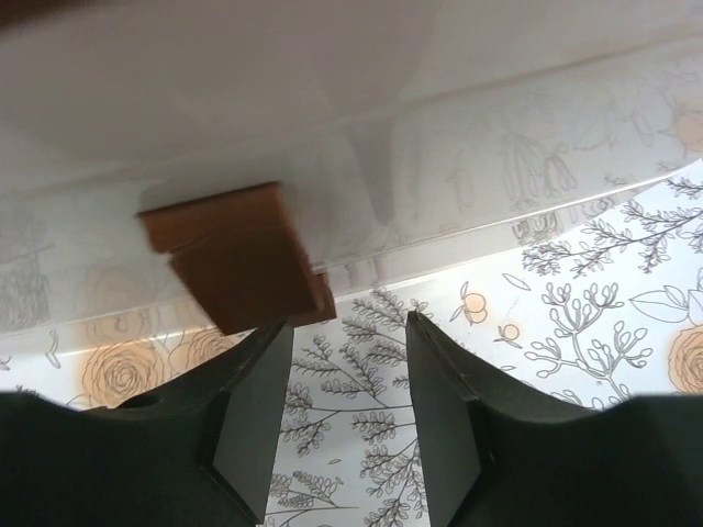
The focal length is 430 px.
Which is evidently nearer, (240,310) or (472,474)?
(472,474)

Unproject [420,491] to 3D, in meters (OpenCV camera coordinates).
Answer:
(0.029, 0.094, 0.182)

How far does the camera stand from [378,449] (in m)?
0.18

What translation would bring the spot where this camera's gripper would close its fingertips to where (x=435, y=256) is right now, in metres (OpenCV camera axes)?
(0.038, -0.024, 0.039)

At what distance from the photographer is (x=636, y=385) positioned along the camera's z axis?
0.615 feet

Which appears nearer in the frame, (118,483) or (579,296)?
(118,483)

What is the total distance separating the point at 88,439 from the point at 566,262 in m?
0.20

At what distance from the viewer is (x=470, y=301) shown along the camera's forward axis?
195mm

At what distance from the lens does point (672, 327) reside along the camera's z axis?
0.628ft

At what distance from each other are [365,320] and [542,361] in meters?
0.08

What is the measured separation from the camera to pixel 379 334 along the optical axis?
193 mm

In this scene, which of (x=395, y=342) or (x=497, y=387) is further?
(x=395, y=342)

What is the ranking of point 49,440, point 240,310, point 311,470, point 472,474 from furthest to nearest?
point 311,470
point 240,310
point 472,474
point 49,440

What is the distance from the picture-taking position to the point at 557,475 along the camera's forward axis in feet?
0.16

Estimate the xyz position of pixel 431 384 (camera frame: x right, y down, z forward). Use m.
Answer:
(0.019, 0.028, 0.104)

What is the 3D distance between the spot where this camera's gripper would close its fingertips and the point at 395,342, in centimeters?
5.0

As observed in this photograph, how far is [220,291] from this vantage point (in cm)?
12.6

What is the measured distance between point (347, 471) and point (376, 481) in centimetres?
1.3

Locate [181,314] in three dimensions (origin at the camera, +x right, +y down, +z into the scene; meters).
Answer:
(-0.073, 0.020, 0.184)

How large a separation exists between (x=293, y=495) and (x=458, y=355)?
0.12 m

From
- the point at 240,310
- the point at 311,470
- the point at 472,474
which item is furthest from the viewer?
the point at 311,470

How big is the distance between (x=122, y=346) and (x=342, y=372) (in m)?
0.10

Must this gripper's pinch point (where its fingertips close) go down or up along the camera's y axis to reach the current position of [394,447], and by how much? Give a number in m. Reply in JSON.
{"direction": "down", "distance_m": 0.058}

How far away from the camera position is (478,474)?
2.55 inches

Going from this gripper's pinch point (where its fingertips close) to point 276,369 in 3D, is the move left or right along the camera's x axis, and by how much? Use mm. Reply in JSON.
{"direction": "left", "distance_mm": 20}

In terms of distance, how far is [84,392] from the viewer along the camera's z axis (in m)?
0.19
